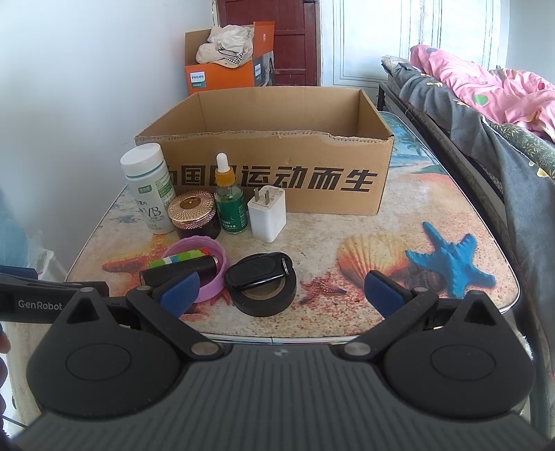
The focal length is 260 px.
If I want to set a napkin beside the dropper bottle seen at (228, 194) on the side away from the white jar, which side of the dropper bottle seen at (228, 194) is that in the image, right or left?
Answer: right
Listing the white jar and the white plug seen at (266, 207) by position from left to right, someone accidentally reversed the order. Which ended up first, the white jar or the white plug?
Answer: the white plug
